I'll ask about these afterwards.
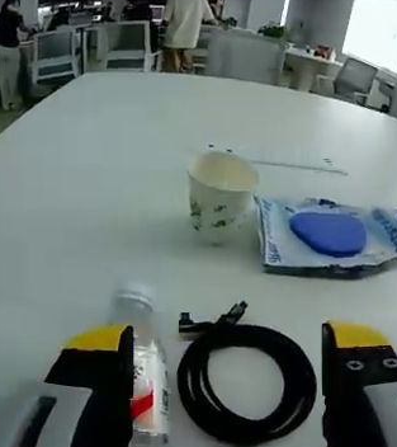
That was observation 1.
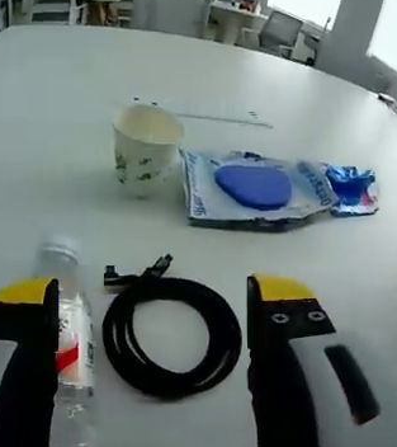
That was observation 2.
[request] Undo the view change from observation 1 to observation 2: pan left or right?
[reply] Left
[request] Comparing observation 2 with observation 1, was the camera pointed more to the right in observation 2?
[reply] Yes
